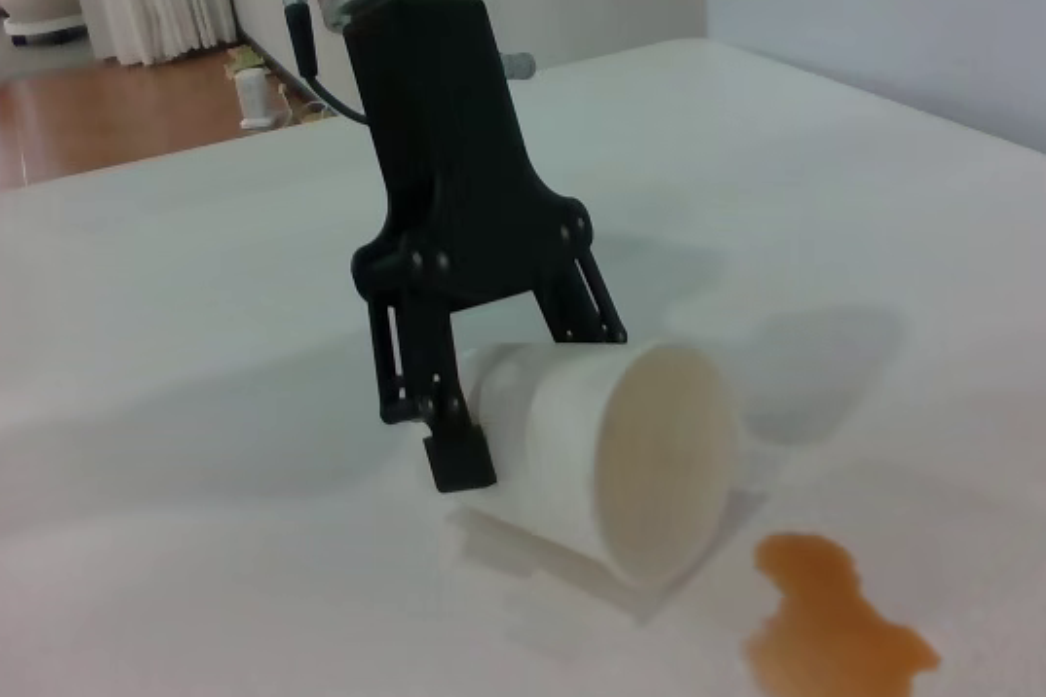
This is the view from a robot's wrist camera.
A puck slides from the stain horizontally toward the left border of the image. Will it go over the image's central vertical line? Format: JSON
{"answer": "yes"}

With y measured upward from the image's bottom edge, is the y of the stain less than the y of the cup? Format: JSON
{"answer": "yes"}

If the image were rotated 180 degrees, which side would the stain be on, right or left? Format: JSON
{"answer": "left"}

